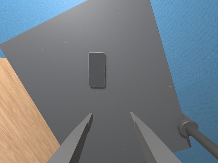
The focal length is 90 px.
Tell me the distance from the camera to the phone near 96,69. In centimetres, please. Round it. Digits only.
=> 40
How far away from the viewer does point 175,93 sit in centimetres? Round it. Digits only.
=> 43
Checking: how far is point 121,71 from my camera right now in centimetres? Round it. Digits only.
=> 41
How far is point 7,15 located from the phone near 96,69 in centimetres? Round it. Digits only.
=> 147
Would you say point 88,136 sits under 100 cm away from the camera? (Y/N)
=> Y
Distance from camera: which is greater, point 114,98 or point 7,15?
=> point 7,15
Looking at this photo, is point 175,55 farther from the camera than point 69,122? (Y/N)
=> Y
